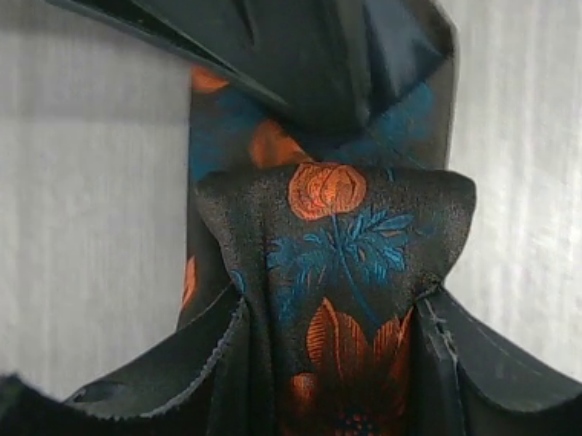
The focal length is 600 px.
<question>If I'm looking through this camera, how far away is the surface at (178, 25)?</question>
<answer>5.1 inches</answer>
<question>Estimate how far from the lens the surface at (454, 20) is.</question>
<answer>6.6 inches</answer>
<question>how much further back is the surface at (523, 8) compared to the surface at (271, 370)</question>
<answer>3.1 inches</answer>
